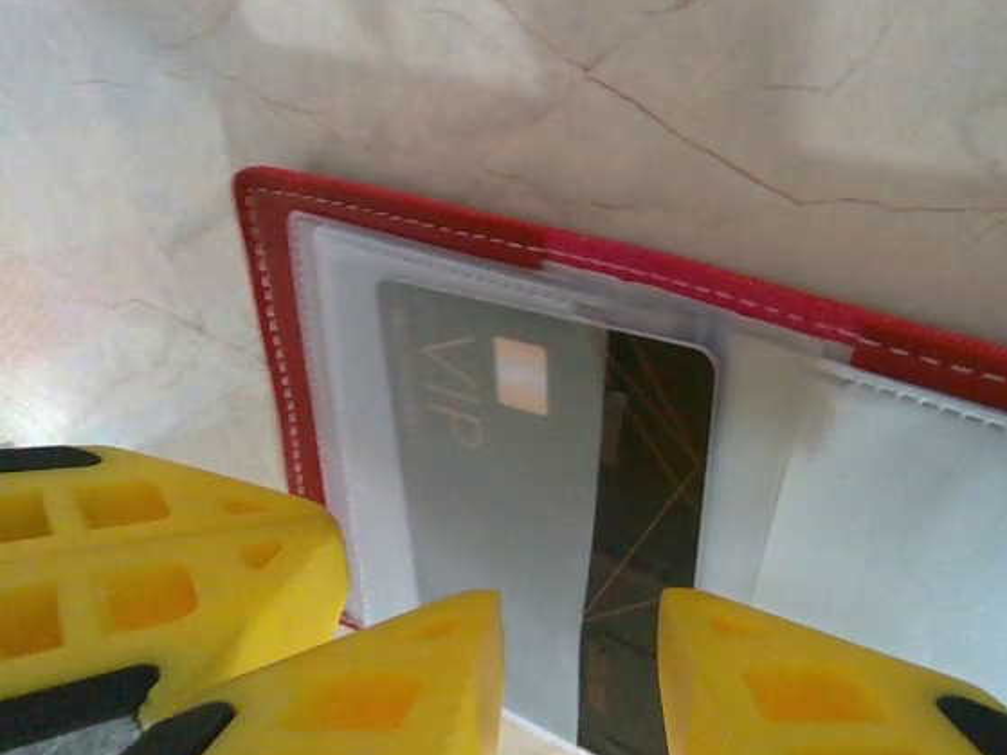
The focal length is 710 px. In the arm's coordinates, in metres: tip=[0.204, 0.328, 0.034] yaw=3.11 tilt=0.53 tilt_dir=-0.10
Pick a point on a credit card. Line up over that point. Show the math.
Credit card: pixel (487, 465)
Spot straight below the gripper: (635, 553)
Offset right in the picture ~ -0.027 m
Offset up in the picture ~ 0.007 m
Picture right, in the arm's axes = (cos(yaw), sin(yaw)) = (cos(3.11), sin(3.11)) = (-1.000, 0.032)
Picture up, in the arm's axes = (-sin(yaw), cos(yaw)) = (-0.032, -1.000)
Move = offset right * picture right + offset up * picture up = -0.027 * (-1.000, 0.032) + 0.007 * (-0.032, -1.000) = (0.027, -0.008) m
New position = tip + move = (0.204, 0.328) + (0.027, -0.008) = (0.231, 0.320) m
Distance to move = sqrt(0.027**2 + (-0.008)**2) = 0.028 m
Lined up to begin with (within 0.02 m)? 0.028 >= 0.02, so no
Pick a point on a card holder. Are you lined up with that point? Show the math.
Card holder: pixel (271, 339)
Spot straight below the gripper: (635, 553)
Offset right in the picture ~ -0.077 m
Offset up in the picture ~ 0.020 m
Picture right, in the arm's axes = (cos(yaw), sin(yaw)) = (cos(3.11), sin(3.11)) = (-1.000, 0.032)
Picture up, in the arm's axes = (-sin(yaw), cos(yaw)) = (-0.032, -1.000)
Move = offset right * picture right + offset up * picture up = -0.077 * (-1.000, 0.032) + 0.020 * (-0.032, -1.000) = (0.076, -0.022) m
New position = tip + move = (0.204, 0.328) + (0.076, -0.022) = (0.280, 0.306) m
Distance to move = sqrt(0.076**2 + (-0.022)**2) = 0.079 m
Lined up (within 0.02 m)? 0.079 >= 0.02, so no
